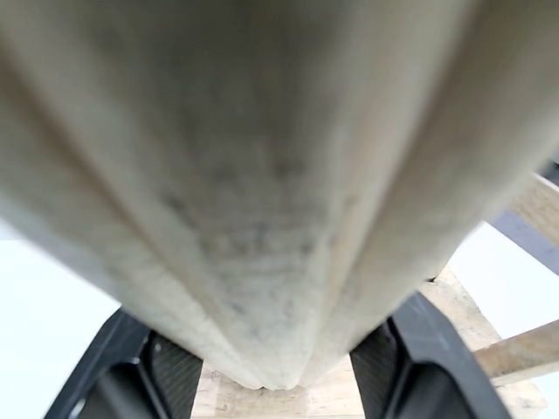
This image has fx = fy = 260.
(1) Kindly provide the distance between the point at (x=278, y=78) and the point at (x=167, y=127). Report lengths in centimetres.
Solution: 1.6 centimetres.
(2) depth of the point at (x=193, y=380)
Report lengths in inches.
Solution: 2.9 inches.
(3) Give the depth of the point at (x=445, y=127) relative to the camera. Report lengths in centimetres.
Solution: 3.8 centimetres.
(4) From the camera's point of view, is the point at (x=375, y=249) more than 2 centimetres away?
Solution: Yes.
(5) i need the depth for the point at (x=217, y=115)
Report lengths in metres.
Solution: 0.035 metres.
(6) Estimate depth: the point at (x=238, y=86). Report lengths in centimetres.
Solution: 3.3 centimetres.
